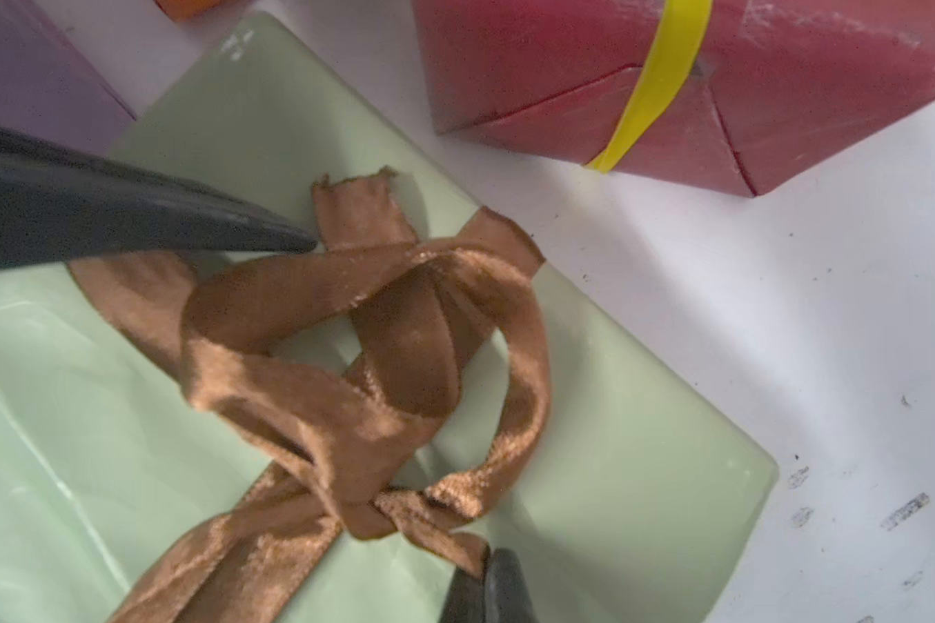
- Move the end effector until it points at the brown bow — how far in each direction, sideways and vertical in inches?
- Left: 0.2 inches / up: 1.7 inches
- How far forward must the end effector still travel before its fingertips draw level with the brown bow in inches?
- 1.4 inches
